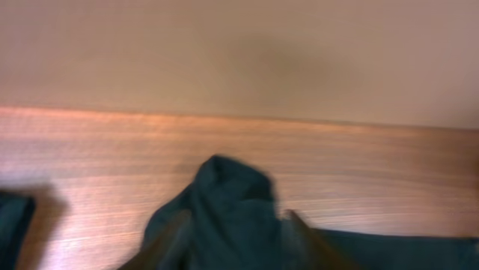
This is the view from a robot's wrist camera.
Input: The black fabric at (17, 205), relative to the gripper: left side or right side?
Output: left
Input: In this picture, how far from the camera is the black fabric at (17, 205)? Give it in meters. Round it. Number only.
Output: 0.24
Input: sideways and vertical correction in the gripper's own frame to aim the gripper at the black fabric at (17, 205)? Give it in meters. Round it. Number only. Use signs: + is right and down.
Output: (-0.22, 0.10)
